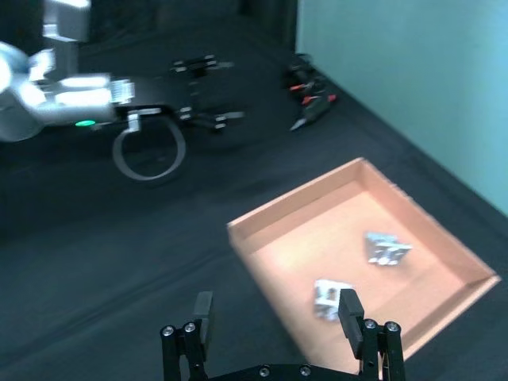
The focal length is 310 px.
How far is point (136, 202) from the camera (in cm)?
40.9
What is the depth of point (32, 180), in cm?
42.8
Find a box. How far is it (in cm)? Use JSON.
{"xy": [302, 238], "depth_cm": 37.9}
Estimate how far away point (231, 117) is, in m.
0.377
